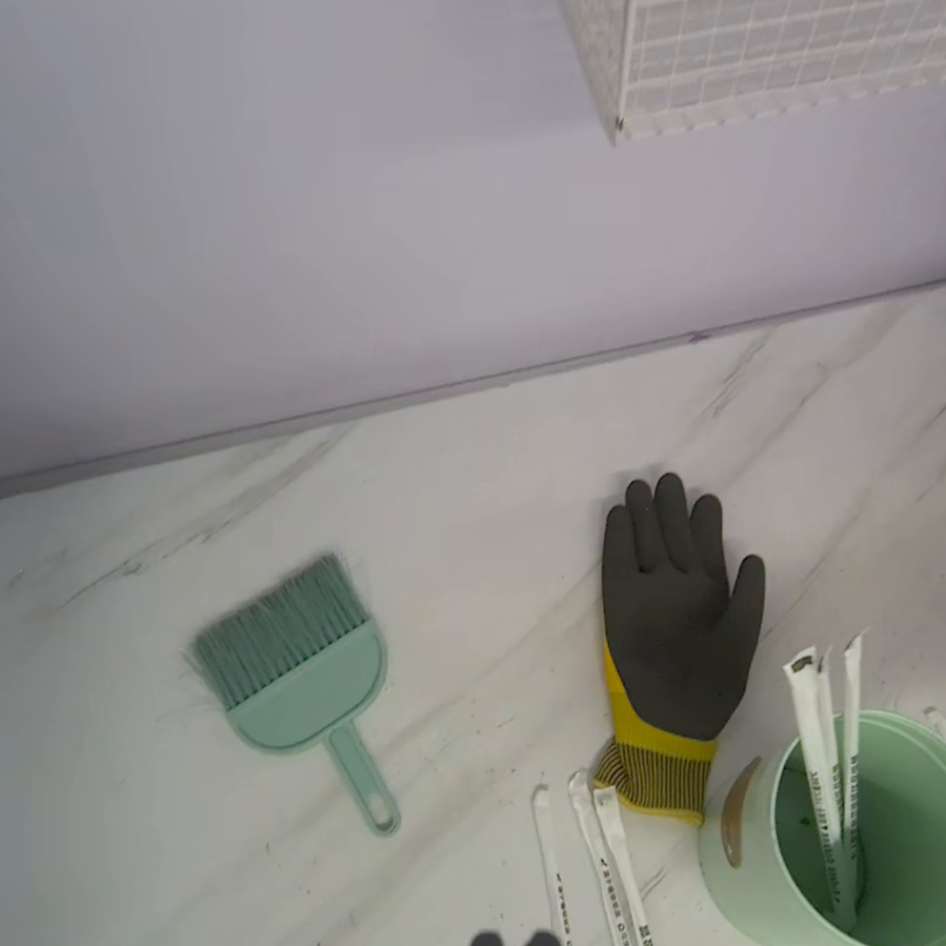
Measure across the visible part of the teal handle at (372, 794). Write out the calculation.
Real size ≈ 7.8 cm
Opposite edges: (336, 726), (392, 832)
Apparent size = √((392 - 336)² + (832 - 726)²) = 120 px
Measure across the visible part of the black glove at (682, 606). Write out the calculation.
Real size ≈ 22.0 cm
Opposite edges: (677, 813), (685, 493)
Apparent size = √((685 - 677)² + (813 - 493)²) = 320 px
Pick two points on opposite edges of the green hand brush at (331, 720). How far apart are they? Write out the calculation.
Real size ≈ 18.9 cm
Opposite edges: (256, 598), (398, 827)
Apparent size = √((398 - 256)² + (827 - 598)²) = 269 px
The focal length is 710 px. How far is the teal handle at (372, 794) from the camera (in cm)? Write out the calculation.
Distance = focal length · real size / apparent size = 710 · 7.8 / 120 = 46.1 cm
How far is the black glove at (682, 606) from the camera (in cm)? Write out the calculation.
Distance = focal length · real size / apparent size = 710 · 22.0 / 320 = 48.8 cm
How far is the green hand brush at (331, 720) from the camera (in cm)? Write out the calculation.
Distance = focal length · real size / apparent size = 710 · 18.9 / 269 = 49.9 cm
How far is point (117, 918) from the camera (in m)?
0.457
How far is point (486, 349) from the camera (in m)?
0.612
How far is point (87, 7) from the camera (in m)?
0.349
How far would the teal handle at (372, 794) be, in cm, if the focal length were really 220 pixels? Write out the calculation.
Distance = focal length · real size / apparent size = 220 · 7.8 / 120 = 14.3 cm
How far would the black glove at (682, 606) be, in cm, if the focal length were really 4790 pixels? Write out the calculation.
Distance = focal length · real size / apparent size = 4790 · 22.0 / 320 = 329.3 cm
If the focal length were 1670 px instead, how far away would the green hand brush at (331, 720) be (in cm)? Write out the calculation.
Distance = focal length · real size / apparent size = 1670 · 18.9 / 269 = 117.3 cm
